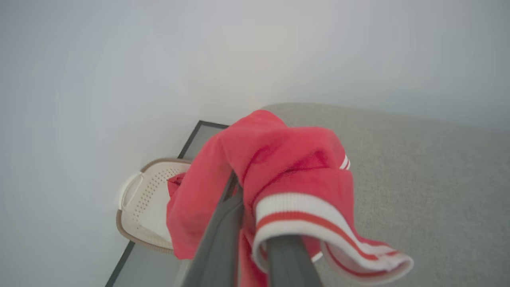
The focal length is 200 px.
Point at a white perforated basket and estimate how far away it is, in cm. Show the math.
Location: (144, 197)
Edge pixels: (142, 244), (159, 159)
Span in the image = sqrt((159 - 142)^2 + (244 - 159)^2) = 87 px
Real span ≈ 26.3 cm
Distance from the camera = focal length * real span / span in the image = 200 * 26.3 / 87 = 60.5 cm
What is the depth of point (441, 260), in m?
0.217
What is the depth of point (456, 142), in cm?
30.4
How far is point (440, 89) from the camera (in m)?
0.410
